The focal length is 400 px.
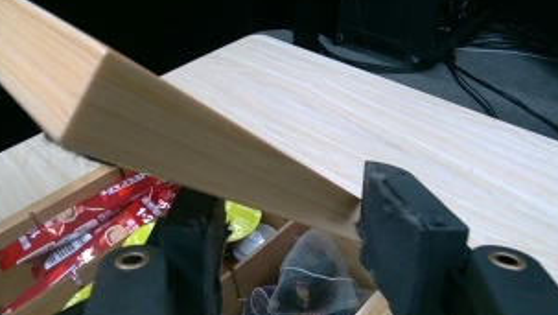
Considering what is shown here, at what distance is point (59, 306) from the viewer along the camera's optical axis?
23.1cm

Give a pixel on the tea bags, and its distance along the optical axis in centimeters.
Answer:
(302, 290), 23.5 centimeters

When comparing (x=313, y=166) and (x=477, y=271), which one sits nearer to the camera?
(x=477, y=271)

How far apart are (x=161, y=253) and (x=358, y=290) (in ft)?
0.640

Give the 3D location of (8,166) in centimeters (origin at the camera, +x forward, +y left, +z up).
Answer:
(42.9, 30.2, -1.0)

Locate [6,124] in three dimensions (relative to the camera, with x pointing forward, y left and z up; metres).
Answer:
(0.946, 0.669, 0.082)

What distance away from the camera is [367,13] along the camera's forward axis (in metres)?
1.695

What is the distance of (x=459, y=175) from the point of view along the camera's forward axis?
395 mm

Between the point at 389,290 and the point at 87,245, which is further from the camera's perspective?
the point at 87,245

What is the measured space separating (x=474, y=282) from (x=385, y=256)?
0.023 metres

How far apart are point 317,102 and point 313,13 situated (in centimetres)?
128.4

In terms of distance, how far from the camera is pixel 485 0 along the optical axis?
76.24 inches

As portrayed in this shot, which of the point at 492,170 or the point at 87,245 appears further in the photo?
the point at 492,170

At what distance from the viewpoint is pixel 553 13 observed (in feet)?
5.356

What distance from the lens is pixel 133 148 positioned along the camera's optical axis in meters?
0.050

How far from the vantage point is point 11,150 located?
1.485ft

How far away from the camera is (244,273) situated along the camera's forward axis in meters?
0.241

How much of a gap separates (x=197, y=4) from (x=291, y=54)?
2.921ft
